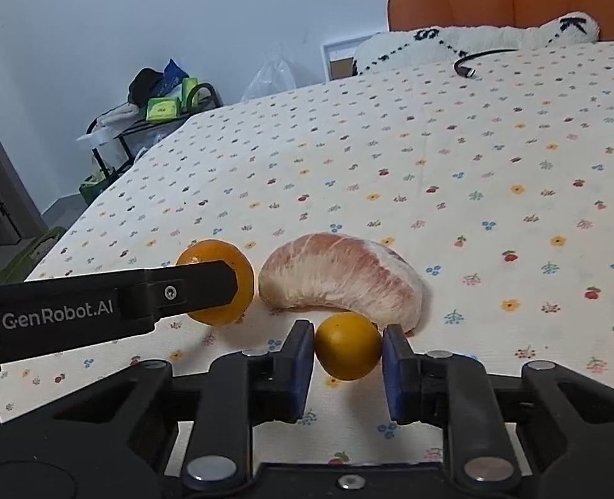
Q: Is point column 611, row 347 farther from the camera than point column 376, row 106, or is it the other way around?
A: I think point column 376, row 106.
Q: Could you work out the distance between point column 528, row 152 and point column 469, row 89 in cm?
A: It's about 13.9 centimeters.
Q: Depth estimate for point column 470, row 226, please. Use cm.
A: The depth is 23.7 centimeters.
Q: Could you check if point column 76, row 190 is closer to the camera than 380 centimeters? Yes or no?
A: yes
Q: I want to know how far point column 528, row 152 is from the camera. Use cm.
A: Point column 528, row 152 sits about 27.0 centimeters away.
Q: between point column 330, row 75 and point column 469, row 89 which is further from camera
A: Point column 330, row 75, I'd say.
